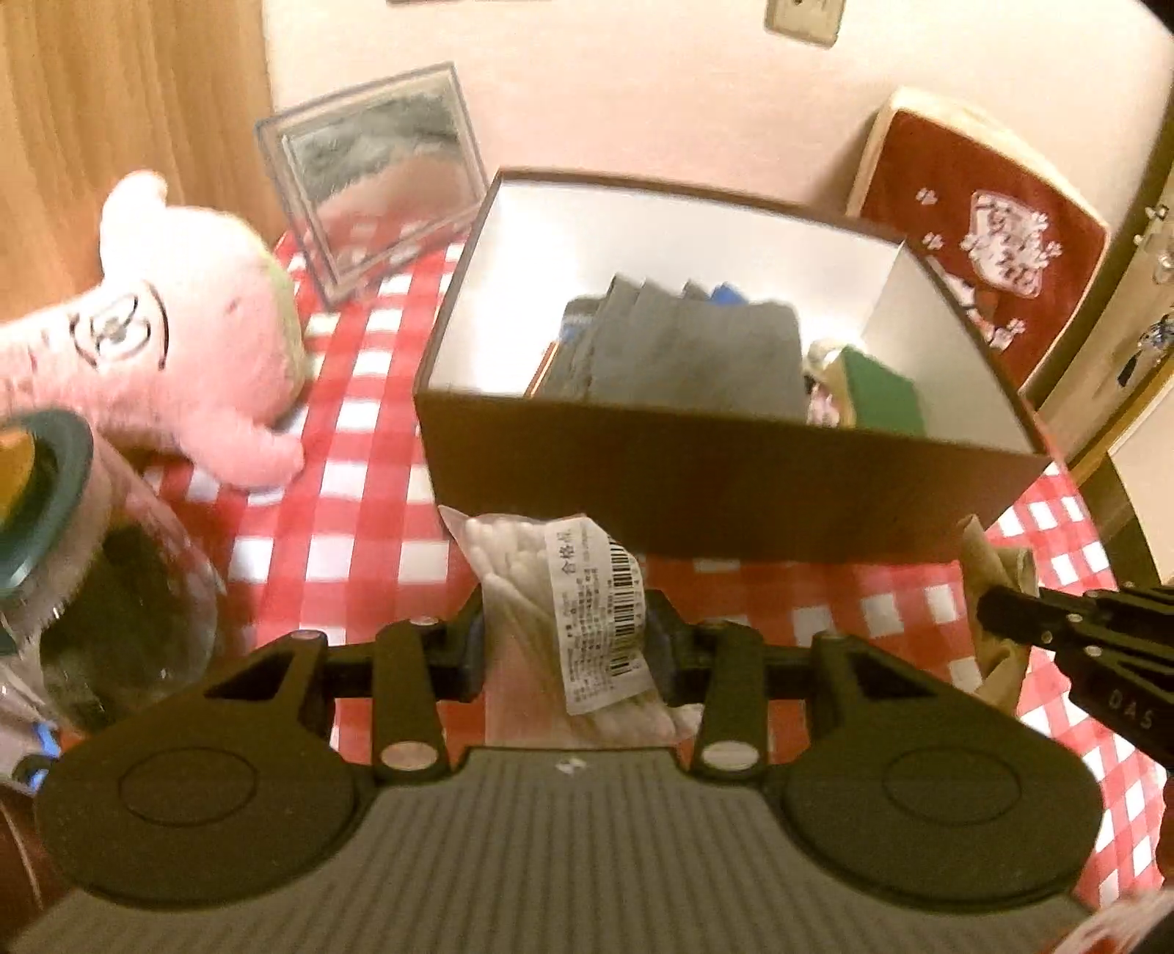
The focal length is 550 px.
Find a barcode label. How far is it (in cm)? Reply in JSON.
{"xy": [596, 581], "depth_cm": 13.1}
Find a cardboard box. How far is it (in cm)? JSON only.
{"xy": [670, 481], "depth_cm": 24.6}
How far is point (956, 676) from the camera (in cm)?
26.1
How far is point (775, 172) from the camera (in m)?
0.534
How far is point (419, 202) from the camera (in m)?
0.453
